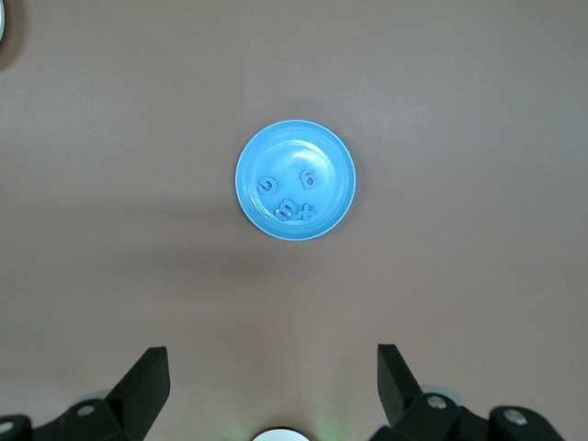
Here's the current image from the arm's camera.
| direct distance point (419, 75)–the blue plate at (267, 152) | 0.274 metres. |
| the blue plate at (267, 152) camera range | 0.590 metres. |
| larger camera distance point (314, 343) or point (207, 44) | Point (314, 343). |
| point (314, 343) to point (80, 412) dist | 0.593 metres. |
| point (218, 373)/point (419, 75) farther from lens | Point (218, 373). |
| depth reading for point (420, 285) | 0.636 metres. |
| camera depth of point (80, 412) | 0.101 metres. |
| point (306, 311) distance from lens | 0.650 metres. |
